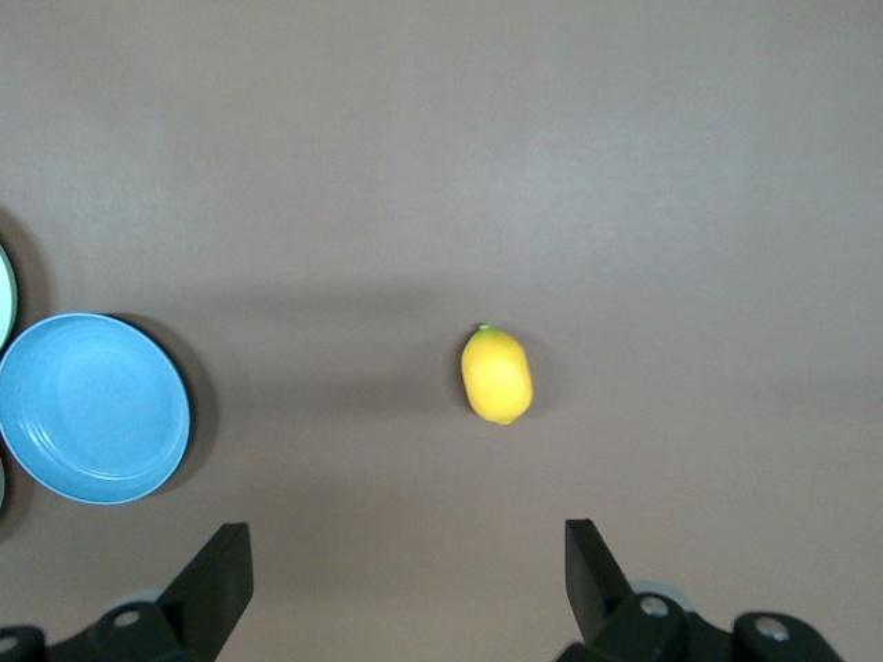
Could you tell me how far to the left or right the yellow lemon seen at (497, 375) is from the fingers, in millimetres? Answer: Right 58 mm.
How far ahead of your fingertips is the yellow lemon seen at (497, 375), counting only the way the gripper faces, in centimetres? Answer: 29.3 cm.
